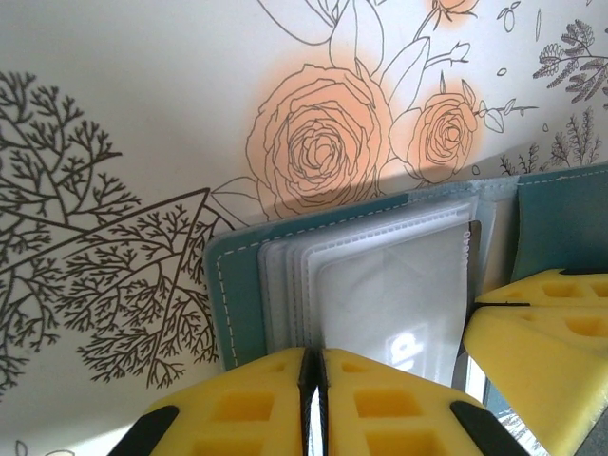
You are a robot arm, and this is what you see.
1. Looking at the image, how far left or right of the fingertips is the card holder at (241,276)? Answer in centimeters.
Should be 1.7 cm to the left.
